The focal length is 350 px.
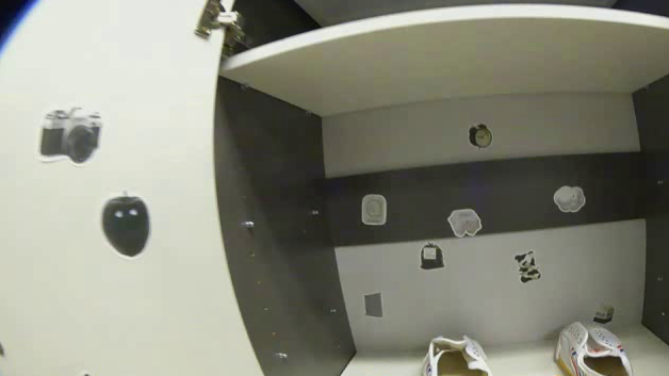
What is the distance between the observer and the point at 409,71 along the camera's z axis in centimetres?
36.0

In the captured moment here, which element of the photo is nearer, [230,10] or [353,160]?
[230,10]

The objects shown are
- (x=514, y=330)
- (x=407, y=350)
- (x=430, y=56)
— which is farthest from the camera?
(x=407, y=350)

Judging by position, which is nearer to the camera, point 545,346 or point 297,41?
point 297,41

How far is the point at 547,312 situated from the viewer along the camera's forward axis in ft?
1.359

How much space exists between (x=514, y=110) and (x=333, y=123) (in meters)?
0.279

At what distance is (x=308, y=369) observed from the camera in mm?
380

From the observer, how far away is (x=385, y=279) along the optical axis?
0.518m

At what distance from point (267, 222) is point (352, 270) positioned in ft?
0.711

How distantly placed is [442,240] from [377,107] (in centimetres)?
25.3

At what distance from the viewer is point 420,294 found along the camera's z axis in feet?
1.628

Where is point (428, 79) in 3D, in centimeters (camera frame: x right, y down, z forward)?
(10.5, -15.3, 38.8)

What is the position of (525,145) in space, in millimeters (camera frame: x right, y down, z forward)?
(267, -76, 429)

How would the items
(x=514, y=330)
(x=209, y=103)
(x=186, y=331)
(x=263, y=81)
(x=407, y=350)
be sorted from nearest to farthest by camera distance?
(x=186, y=331), (x=209, y=103), (x=263, y=81), (x=514, y=330), (x=407, y=350)

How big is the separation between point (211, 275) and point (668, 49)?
489 mm

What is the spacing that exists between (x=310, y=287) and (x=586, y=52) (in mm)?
466

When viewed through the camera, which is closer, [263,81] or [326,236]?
[263,81]

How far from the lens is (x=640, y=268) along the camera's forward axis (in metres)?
0.345

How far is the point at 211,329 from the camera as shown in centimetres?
23.8

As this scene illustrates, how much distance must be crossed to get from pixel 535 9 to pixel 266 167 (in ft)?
1.064

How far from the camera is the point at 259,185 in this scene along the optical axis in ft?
1.225

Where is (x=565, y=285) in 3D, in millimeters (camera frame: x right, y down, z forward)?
(338, 167, 403)

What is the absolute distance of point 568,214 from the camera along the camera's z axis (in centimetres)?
40.3
